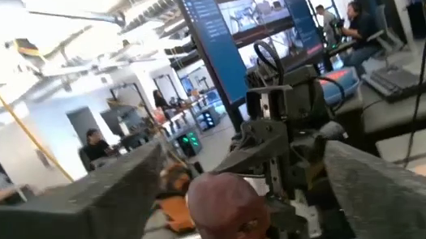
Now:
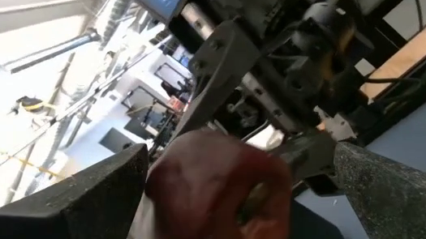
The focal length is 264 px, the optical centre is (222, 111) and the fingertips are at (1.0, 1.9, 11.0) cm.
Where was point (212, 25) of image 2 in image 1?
[272, 112]
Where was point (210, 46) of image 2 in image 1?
[265, 127]
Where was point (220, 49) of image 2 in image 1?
[270, 133]
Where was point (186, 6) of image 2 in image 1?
[264, 94]
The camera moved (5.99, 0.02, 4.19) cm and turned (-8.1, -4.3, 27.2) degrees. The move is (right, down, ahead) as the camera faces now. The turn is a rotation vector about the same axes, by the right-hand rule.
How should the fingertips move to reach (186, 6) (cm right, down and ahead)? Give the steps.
Match in image 1: (264, 94)
Lens distortion: small
Without the rotation = (264, 94) rotated by (8.1, 4.3, -27.2) degrees = (263, 34)
Disparity in x = 263 − 186 = 77 px
Pixels from centre = 263 − 222 = 41 px
Depth = (focal length × move right − pixels from centre × move ahead) ÷ disparity = (264 × 5.99 − 41 × 4.19) ÷ 77 = (1581.36 − 171.79) ÷ 77 = 1409.57 ÷ 77 = 18.3 cm
Right of the camera = (x − centre x) × depth ÷ focal length = (186 − 222) × 18.3 ÷ 264 = -2.5 cm
Down from the camera = (y − centre y) × depth ÷ focal length = (6 − 111) × 18.3 ÷ 264 = -7.3 cm
From the fingertips = (right, down, depth) − fingertips = (-2.5, -7.3, 18.3) − (1.0, 1.9, 11.0) = (-3.5, -9.2, 7.3) cm
If I closed now, would that point be between the fingertips? no
